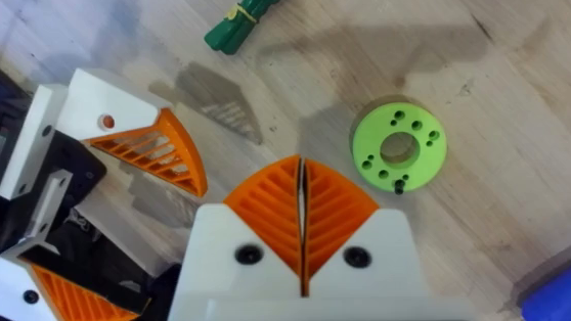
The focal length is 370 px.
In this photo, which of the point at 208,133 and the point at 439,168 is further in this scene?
the point at 208,133

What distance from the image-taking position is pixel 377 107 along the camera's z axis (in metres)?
0.36

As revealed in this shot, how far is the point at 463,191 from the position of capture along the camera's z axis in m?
0.39

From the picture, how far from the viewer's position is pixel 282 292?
0.341 ft

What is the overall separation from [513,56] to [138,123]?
329 millimetres

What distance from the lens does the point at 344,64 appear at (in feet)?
1.19

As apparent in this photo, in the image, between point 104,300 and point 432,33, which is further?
point 432,33

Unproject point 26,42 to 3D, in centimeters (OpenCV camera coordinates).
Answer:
(-26.9, -12.3, 39.3)

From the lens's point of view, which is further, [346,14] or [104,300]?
[346,14]

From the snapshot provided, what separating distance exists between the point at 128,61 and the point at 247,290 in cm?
34.7

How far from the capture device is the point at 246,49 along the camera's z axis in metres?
0.37

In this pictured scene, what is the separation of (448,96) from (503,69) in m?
0.05

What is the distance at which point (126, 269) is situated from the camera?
0.46m

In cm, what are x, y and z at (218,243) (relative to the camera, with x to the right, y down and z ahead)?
(-2.1, 2.7, 12.1)

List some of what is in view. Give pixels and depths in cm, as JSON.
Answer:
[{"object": "small green vegetable", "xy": [248, 9], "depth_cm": 34.0}]

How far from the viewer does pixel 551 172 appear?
37.0cm

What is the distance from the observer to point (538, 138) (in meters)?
0.36

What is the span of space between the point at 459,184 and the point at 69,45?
1.404 feet
